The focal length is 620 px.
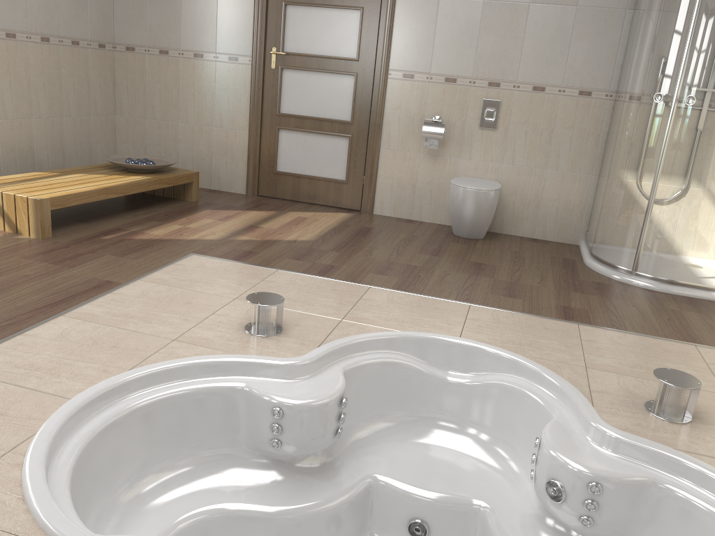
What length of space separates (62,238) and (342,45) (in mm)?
2399

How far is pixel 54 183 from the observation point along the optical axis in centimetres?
368

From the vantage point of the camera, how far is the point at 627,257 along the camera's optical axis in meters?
3.63

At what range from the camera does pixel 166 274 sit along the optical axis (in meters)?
2.98

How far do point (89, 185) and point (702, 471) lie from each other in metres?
3.41

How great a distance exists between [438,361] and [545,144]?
238cm

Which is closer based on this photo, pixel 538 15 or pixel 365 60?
pixel 538 15

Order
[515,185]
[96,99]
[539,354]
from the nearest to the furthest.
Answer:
[539,354], [515,185], [96,99]

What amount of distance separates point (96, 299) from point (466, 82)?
2929 mm

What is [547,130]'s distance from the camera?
429 cm

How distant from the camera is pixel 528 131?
4.32m

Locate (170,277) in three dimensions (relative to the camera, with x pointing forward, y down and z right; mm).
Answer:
(2948, 45, -892)

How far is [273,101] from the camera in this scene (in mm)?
4776

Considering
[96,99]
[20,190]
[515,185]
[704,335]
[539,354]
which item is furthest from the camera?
[96,99]

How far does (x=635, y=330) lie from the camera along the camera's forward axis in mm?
2865

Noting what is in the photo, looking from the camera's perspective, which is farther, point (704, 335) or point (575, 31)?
point (575, 31)

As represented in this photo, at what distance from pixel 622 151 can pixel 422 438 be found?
221 centimetres

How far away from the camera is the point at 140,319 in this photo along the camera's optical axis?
2441mm

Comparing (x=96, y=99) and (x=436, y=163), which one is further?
(x=96, y=99)

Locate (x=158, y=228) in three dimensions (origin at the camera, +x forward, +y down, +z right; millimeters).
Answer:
(3771, -240, -1214)

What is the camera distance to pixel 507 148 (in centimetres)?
439

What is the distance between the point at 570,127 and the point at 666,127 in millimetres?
924

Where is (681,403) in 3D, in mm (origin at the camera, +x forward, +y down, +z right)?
(2058, 451, 1078)
